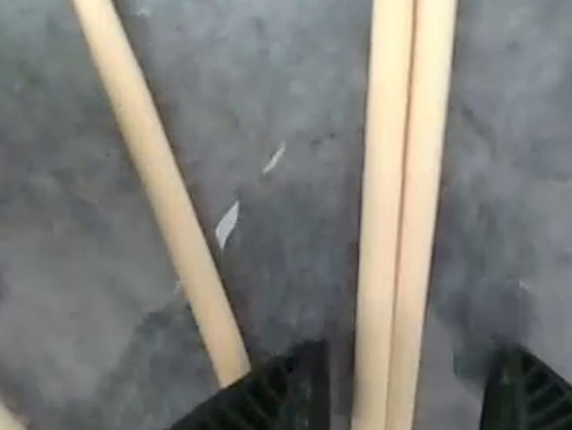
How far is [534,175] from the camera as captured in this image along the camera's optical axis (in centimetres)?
10.9

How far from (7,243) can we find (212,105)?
0.133 ft

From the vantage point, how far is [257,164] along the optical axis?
114mm

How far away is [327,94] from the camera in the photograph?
4.32 inches

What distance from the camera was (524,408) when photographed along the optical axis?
101 millimetres

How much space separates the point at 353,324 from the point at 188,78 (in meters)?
0.047

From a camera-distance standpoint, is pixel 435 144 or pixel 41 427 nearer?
pixel 435 144

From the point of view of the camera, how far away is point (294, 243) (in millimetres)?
117

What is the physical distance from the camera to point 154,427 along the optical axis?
0.429 feet

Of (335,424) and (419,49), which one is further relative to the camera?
(335,424)

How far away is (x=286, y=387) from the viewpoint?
11.0 cm

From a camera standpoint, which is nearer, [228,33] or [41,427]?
[228,33]

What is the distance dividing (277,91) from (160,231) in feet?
0.096

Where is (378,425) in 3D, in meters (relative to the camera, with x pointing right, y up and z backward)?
(0.015, -0.035, -0.119)

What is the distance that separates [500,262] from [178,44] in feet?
0.194

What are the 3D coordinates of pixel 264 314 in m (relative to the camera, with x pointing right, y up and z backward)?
(-0.004, -0.016, -0.122)

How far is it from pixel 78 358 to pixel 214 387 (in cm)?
2.3

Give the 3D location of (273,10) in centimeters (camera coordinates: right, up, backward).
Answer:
(-0.2, 2.9, -10.7)

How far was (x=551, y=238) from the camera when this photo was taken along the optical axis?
112 millimetres

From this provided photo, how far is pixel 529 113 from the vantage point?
0.349ft
